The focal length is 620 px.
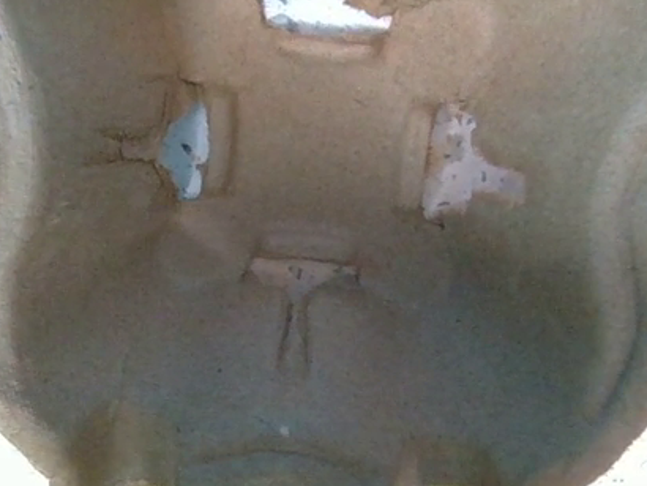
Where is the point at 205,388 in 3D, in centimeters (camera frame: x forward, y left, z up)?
(9.2, 1.8, -2.2)

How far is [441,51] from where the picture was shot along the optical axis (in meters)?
0.115

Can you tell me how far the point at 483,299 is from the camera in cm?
10.4

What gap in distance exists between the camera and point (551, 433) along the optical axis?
0.085 metres

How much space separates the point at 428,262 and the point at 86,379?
63 millimetres

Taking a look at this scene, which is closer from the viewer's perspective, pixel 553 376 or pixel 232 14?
pixel 553 376

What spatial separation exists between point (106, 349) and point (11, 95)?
4.0cm

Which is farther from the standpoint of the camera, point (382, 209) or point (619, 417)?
point (382, 209)

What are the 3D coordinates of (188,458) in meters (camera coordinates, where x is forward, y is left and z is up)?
(0.084, 0.019, -0.030)

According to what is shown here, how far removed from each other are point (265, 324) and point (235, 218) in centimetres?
2.6

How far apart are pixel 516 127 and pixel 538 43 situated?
0.012 meters

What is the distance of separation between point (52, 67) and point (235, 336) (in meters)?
0.049

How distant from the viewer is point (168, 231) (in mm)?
115

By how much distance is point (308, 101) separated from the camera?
11.7 centimetres

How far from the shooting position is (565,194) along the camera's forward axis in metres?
0.087

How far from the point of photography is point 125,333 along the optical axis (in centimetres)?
9.7

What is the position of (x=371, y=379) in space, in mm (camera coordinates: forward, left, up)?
(96, -7, -21)

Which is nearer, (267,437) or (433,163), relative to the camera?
(267,437)

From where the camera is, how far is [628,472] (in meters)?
0.133

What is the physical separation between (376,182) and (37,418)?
0.237 ft

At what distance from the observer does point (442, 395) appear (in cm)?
9.5
